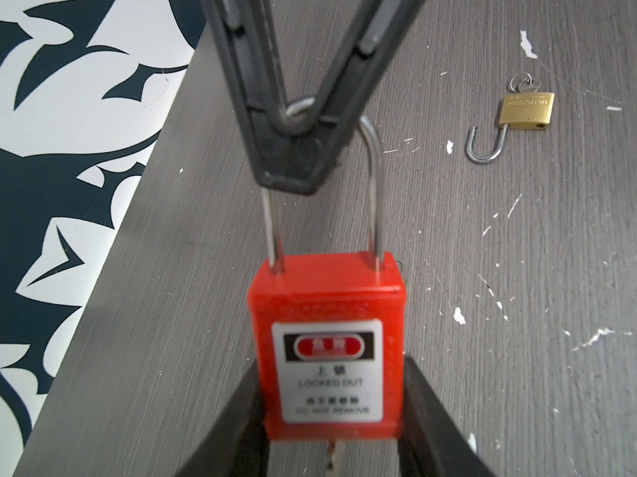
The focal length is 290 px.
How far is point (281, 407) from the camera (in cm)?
7.7
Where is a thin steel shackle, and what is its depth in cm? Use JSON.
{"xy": [302, 104], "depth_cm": 6.5}
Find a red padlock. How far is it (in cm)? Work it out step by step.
Pixel: (325, 302)
Opposite edges: (248, 295), (400, 273)
Size in pixels = √((400 − 248)² + (295 − 273)²) = 154 px
True size ≈ 3.9 cm
Depth = focal length × true size ÷ size in pixels = 290 × 3.9 ÷ 154 = 7.3 cm
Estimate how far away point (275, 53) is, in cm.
6.2
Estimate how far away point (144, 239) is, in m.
0.427
